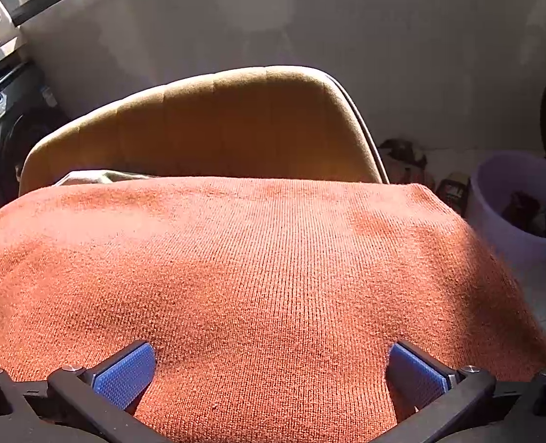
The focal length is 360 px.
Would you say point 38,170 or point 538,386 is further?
point 38,170

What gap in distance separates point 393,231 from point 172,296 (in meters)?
0.122

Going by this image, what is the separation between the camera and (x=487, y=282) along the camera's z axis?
0.150m

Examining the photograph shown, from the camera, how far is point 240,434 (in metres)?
0.102

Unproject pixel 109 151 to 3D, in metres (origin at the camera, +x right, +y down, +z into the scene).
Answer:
(-0.170, -0.077, 0.351)

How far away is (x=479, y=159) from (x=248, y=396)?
157.1 centimetres

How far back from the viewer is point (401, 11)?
1063 mm

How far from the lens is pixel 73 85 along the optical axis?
1.232 metres

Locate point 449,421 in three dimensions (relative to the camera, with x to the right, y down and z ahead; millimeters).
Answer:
(38, 42, 62)

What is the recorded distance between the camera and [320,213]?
0.220 m

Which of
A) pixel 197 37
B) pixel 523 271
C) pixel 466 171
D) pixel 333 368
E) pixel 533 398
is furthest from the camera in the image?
pixel 466 171

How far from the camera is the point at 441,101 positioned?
1.289 m

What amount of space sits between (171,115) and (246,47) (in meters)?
0.992

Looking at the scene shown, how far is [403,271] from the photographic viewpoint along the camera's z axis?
166mm

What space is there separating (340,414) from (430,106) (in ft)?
4.746

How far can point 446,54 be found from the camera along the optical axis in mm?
1152

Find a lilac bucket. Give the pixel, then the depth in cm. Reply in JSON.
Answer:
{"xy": [528, 213], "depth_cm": 110.6}

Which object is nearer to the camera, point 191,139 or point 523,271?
point 191,139
